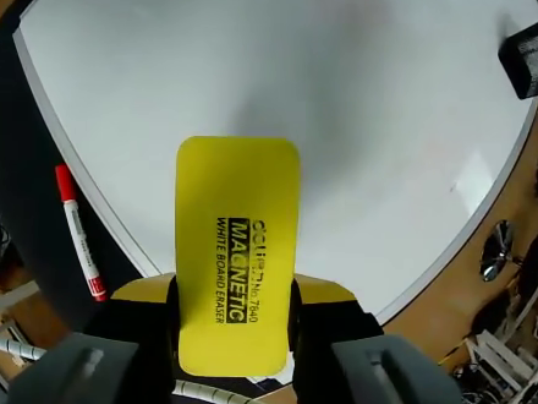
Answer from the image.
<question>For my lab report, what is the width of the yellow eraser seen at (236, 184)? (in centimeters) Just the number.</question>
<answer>4.3</answer>
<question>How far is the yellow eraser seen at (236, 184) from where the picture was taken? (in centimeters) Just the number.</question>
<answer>9.1</answer>
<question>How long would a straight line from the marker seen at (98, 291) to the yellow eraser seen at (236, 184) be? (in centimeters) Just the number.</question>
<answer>22.2</answer>
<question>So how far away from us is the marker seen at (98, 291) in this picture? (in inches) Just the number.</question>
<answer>8.4</answer>
